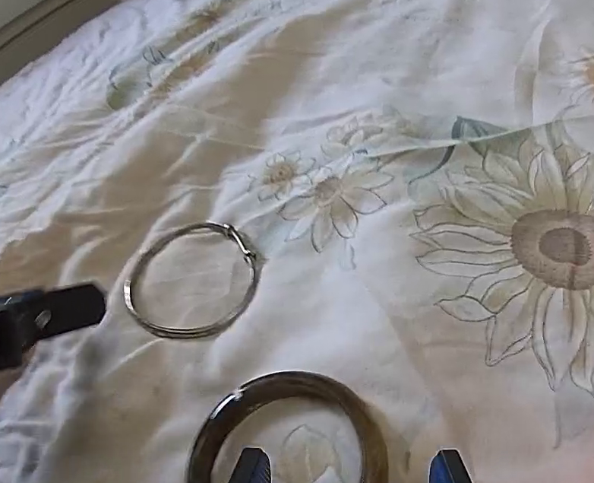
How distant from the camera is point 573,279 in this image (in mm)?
165

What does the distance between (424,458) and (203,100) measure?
27.2 cm

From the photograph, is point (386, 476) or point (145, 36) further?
point (145, 36)

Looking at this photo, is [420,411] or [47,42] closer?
[420,411]

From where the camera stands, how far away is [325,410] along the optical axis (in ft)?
0.510

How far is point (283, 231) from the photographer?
0.765ft

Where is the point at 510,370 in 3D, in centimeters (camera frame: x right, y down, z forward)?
(7.5, 4.3, 14.7)

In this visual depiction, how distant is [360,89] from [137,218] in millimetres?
171

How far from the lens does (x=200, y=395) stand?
18.6 centimetres

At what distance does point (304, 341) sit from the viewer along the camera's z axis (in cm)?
18.4

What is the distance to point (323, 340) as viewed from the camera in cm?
17.8

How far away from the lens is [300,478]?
0.466 ft

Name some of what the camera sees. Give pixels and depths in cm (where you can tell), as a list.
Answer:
- silver bangle (191,281)
- cream bedspread (413,73): 32.1 cm

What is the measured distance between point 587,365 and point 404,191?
4.46 inches

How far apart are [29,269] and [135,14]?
0.751 metres

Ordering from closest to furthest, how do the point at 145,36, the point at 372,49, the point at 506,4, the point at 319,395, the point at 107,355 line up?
the point at 319,395 < the point at 107,355 < the point at 372,49 < the point at 506,4 < the point at 145,36

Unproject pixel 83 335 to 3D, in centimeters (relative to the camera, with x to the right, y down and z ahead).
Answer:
(-11.3, 4.4, 22.5)

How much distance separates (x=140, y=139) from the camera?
0.970 feet
